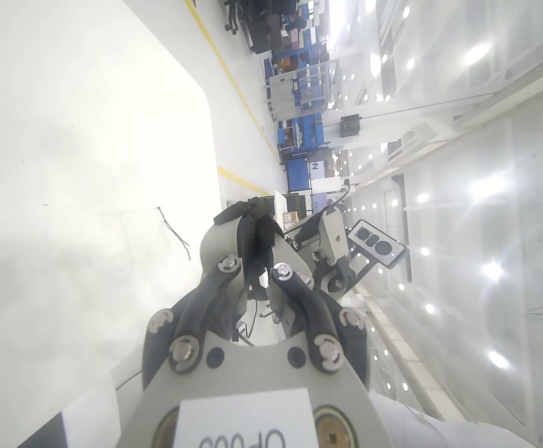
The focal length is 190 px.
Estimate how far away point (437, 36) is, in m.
3.917
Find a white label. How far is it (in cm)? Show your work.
Location: (278, 419)
Opposite edges: (178, 418), (313, 418)
Size in pixels = 313 - 178 = 135 px
Physical size ~ 3.5 cm
Distance = focal length * physical size / size in pixels = 190 * 3.5 / 135 = 4.9 cm
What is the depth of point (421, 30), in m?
4.082
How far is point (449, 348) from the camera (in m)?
4.095
